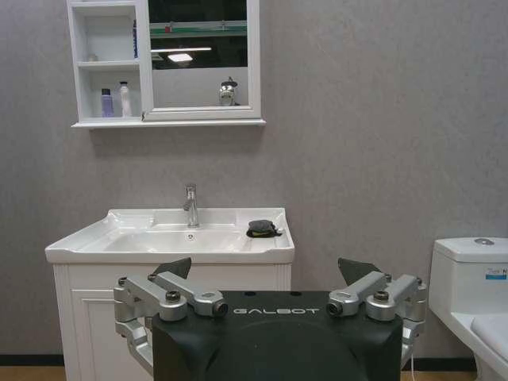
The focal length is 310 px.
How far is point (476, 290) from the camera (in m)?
1.21
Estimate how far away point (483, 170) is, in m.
1.31
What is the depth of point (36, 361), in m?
1.56
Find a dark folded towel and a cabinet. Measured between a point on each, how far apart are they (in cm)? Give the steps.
Dark folded towel: pixel (263, 228), depth ≈ 119.0 cm
Cabinet: pixel (107, 122), depth ≈ 124.9 cm
Offset across the image ≈ 75.7 cm
Depth offset = 124.9 − 119.0 = 5.9 cm
Total distance = √(offset across the image² + depth offset²) = √(75.7² + 5.9²) = 75.9 cm
